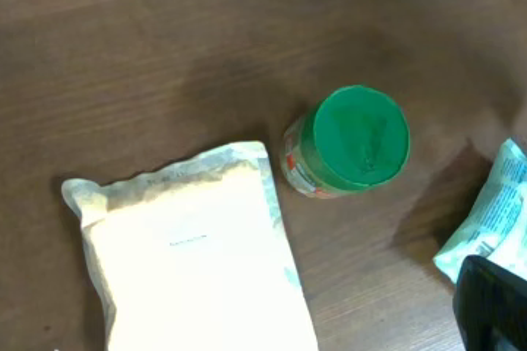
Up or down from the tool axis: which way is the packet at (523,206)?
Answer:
Move the gripper down.
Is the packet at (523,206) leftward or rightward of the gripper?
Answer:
That's right.
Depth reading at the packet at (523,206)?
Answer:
35.5 cm, roughly.
